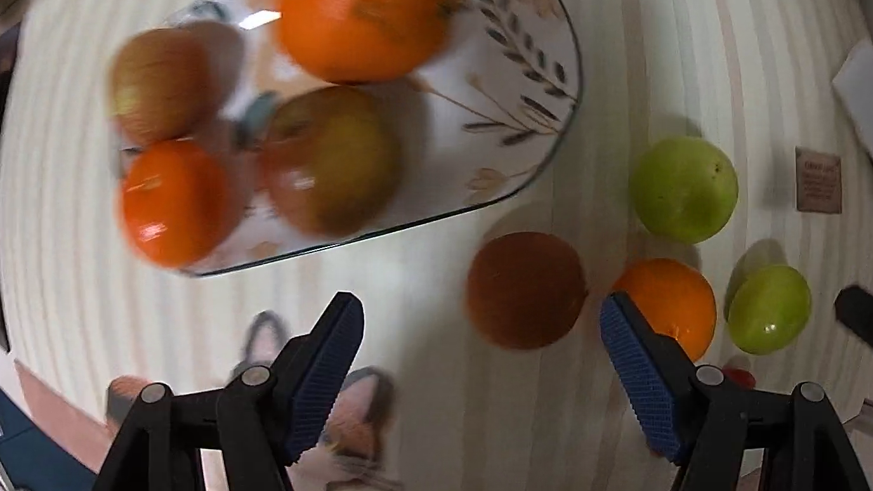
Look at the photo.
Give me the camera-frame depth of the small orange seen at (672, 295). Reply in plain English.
16.4 cm or so.

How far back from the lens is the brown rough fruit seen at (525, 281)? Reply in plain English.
The brown rough fruit seen at (525, 281) sits about 15.6 cm away.

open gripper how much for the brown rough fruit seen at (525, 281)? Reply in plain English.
Just about 5.2 cm.

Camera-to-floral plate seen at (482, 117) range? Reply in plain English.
That's 19.7 cm.

